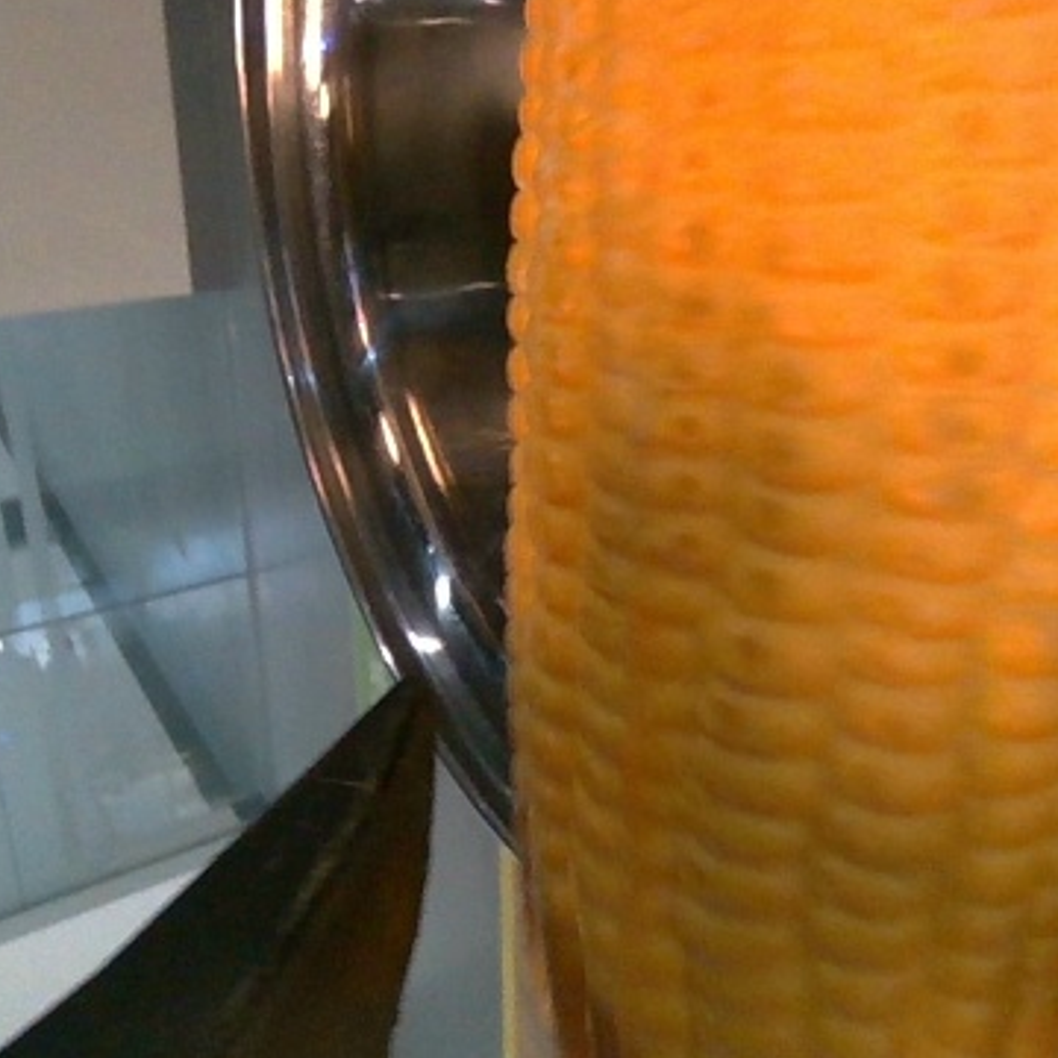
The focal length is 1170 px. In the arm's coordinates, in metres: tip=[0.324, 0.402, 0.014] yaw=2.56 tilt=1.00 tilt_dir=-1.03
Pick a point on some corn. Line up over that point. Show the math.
Corn: pixel (868, 480)
Where the gripper would land: (750, 725)
Offset right in the picture ≈ 0.024 m
Offset up in the picture ≈ 0.025 m
Picture right, in the arm's axes = (cos(yaw), sin(yaw)) = (cos(2.56), sin(2.56)) = (-0.836, 0.549)
Picture up, in the arm's axes = (-sin(yaw), cos(yaw)) = (-0.549, -0.836)
Move = offset right × picture right + offset up × picture up = 0.024 × (-0.836, 0.549) + 0.025 × (-0.549, -0.836) = (-0.034, -0.008) m
New position = tip + move = (0.324, 0.402) + (-0.034, -0.008) = (0.290, 0.394) m
Distance to move = √((-0.034)² + (-0.008)²) = 0.035 m
Already lined up (within 0.02 m)? 0.035 ≥ 0.02, so no
